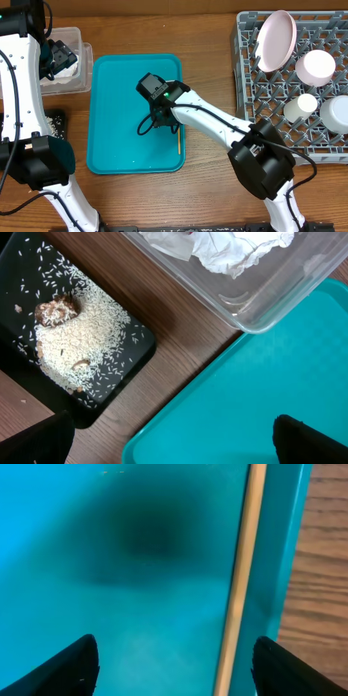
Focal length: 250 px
Aligning the TCP with the thin wooden stick near (244, 567) requires a shift to the right.
From the lens, the thin wooden stick near (244, 567) is about twelve centimetres away.
In the wrist camera image, pointing straight at the thin wooden stick near (244, 567) requires the gripper to move up.
